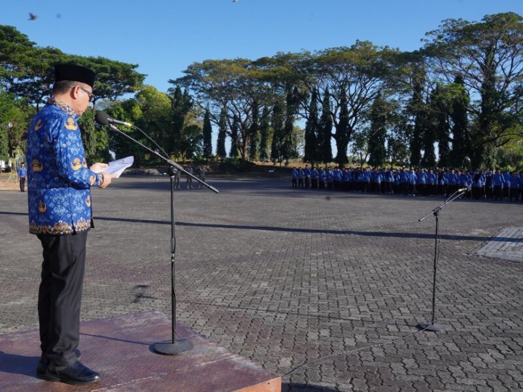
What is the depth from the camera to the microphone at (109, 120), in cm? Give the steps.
Edge pixels: (96, 111), (132, 126)
True size across the view ≈ 29.4 cm
Apparent size = √((132 − 96)² + (126 − 111)²) = 39 px
Focal length ≈ 450 px
Distance from the camera = focal length × true size ÷ apparent size = 450 × 29.4 ÷ 39 = 339.2 cm
